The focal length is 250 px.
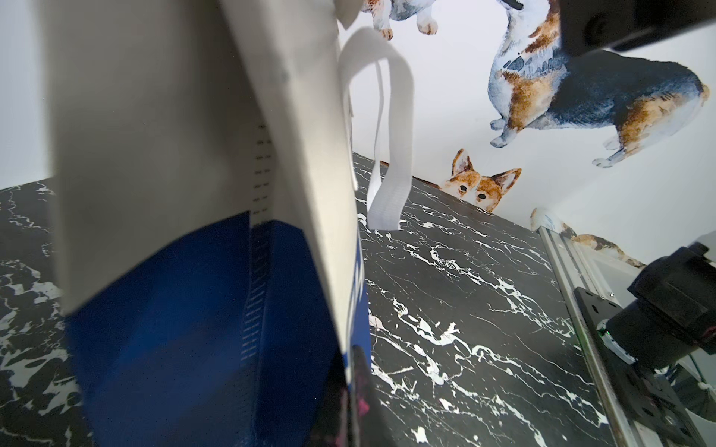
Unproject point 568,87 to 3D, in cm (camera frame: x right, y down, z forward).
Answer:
(42.2, -23.7, 48.3)

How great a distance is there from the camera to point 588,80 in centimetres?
46.7

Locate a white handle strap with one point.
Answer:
(387, 155)

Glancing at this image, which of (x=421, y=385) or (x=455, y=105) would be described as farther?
(x=455, y=105)

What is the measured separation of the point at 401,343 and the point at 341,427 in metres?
0.227

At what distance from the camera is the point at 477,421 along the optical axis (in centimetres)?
22.9

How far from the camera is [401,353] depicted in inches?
10.14

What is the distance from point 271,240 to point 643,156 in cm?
71.1

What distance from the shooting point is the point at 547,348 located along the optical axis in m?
0.319

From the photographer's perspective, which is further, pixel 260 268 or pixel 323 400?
pixel 260 268

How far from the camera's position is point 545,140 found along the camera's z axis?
1.742 ft

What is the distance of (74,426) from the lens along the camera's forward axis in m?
0.159

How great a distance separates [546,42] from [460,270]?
17.51 inches

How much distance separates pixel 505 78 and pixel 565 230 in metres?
0.356

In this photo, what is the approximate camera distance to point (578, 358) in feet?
1.049

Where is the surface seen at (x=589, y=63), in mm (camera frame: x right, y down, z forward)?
(439, -266, 458)

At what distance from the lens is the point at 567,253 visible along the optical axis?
53.1 centimetres

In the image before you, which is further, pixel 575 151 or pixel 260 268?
pixel 575 151
